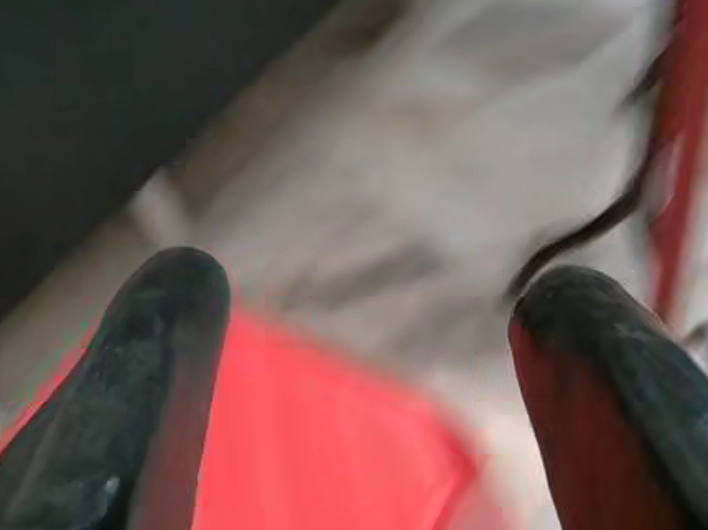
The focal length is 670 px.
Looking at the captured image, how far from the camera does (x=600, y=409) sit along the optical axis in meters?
0.073

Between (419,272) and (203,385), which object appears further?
(419,272)

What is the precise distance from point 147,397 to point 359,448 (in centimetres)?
30.1

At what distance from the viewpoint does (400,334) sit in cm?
88.6

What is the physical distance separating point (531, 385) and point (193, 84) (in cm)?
83.9

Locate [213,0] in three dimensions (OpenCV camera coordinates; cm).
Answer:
(-17.9, -33.6, 83.6)

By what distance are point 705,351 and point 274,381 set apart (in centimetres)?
62.4

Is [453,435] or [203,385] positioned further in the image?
[453,435]

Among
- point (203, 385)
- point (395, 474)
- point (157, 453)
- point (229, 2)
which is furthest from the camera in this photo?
point (229, 2)

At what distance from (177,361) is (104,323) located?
1.4 cm

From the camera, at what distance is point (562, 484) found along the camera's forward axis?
0.085 m

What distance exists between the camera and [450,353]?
2.797ft

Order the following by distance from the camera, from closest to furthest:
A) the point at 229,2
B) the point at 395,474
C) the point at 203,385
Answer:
the point at 203,385
the point at 395,474
the point at 229,2

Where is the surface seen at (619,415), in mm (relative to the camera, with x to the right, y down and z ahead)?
(27, 15, 69)

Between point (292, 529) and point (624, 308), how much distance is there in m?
0.288

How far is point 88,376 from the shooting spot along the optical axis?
0.064 m

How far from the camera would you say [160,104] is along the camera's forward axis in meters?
0.837

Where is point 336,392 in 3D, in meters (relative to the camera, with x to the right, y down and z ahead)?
(-0.010, 0.071, 0.373)

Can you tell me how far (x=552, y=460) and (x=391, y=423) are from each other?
0.273m

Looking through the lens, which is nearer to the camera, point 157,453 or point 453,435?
point 157,453

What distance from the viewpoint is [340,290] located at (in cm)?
95.1

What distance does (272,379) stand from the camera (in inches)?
15.23

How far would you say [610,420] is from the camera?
0.232 feet
